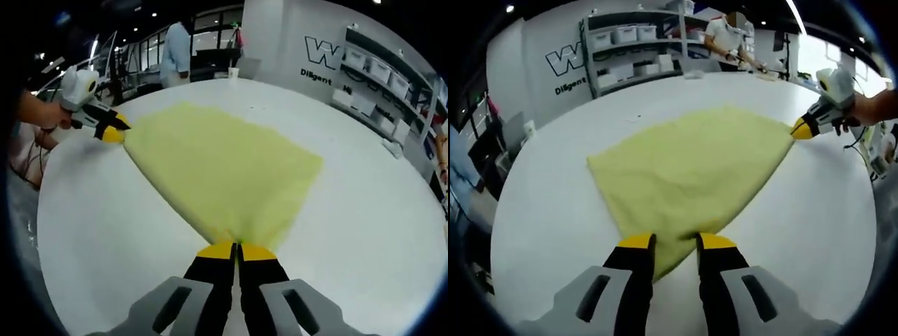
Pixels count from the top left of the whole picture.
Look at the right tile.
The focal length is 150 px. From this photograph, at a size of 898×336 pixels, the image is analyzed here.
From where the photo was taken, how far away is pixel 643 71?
75.72 inches

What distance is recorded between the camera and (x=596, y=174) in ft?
0.635

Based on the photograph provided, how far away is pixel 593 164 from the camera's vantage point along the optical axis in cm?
21.2

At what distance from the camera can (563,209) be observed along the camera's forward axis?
0.505 ft

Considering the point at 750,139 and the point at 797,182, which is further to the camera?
the point at 750,139

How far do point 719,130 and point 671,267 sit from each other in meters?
0.230

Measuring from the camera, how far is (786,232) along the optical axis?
10.8cm

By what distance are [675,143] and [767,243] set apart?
18.9 centimetres

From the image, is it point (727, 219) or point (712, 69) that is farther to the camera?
point (712, 69)

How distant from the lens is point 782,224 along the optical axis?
0.116 meters

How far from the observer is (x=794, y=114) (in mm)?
339

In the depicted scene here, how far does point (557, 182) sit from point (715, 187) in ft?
0.819

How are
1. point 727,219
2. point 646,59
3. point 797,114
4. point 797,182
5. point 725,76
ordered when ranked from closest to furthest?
point 727,219
point 797,182
point 797,114
point 725,76
point 646,59

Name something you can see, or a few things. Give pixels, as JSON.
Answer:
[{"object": "person", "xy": [726, 41]}]

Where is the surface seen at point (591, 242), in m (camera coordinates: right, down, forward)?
(-0.089, 0.077, 0.122)

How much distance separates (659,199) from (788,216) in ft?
0.470

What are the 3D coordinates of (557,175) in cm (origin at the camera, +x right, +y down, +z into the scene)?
(-22.0, 1.4, 21.1)

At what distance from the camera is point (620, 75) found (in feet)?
5.796
